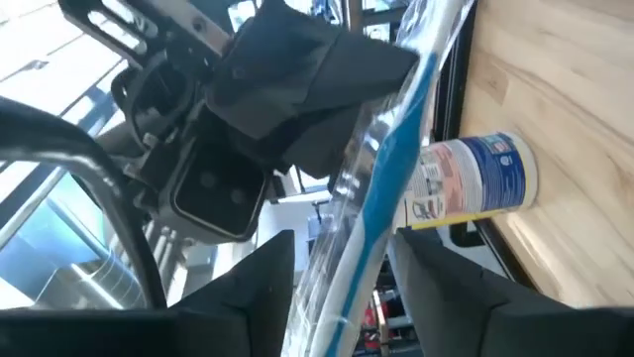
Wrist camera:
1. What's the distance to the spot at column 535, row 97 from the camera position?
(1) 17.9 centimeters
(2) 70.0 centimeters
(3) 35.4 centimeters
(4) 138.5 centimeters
(3) 35.4 centimeters
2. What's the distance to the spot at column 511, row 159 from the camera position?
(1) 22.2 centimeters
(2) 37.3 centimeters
(2) 37.3 centimeters
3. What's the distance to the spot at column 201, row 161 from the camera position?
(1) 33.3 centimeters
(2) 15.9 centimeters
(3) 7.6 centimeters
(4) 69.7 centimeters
(2) 15.9 centimeters
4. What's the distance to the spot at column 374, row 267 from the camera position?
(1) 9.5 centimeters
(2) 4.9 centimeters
(1) 9.5 centimeters
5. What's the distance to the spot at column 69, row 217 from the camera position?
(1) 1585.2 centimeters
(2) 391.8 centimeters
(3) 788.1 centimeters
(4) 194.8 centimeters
(4) 194.8 centimeters
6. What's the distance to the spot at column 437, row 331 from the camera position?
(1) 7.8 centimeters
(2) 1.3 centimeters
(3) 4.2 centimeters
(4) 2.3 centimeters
(1) 7.8 centimeters
